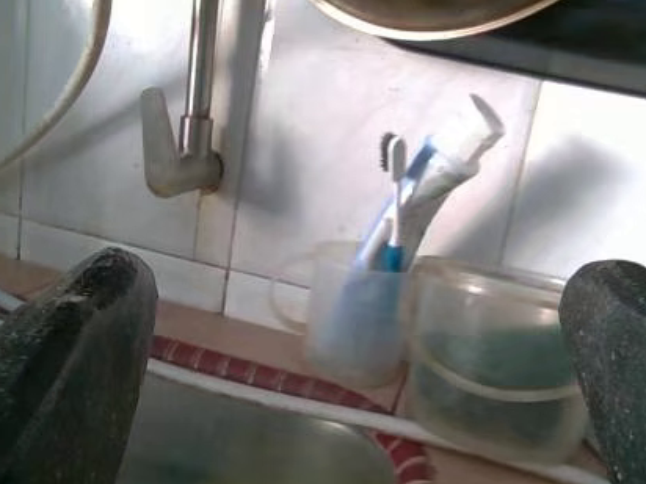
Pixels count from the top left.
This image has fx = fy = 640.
1. How far is the spot at (337, 57) from me, looking through this camera?
About 42.4 cm from the camera.
2. depth of the spot at (129, 82)
That's 46.4 cm.
3. If you stretched a string from the spot at (129, 82) straight to the spot at (537, 202), how long would it be?
Just about 30.0 cm.
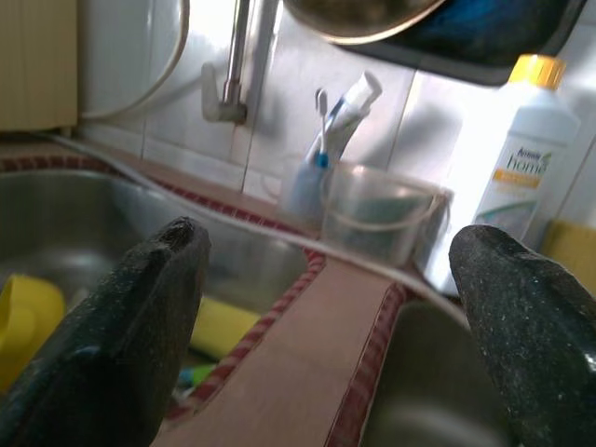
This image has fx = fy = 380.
4. How far is the spot at (325, 321) from me, looking through this camera?
About 28.3 cm from the camera.
5. depth of the spot at (319, 251)
That's 39.9 cm.
6. If you stretched a string from the spot at (561, 227) straight to the spot at (526, 78), how long would it be?
Just about 15.8 cm.
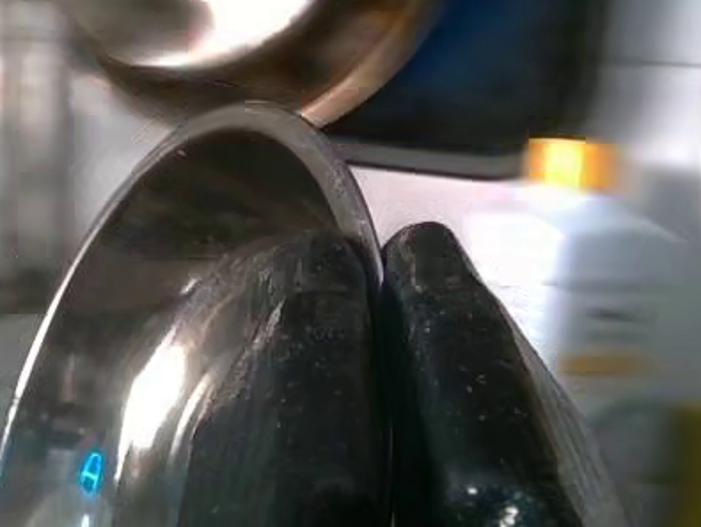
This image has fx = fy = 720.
7. How far is the spot at (153, 180) from me, looking through this camera?
About 17.5 cm from the camera.
8. depth of the spot at (354, 377)
That's 6.7 cm.
9. If you stretched a string from the spot at (503, 173) straight to the spot at (425, 437), how long would it be?
Just about 34.6 cm.
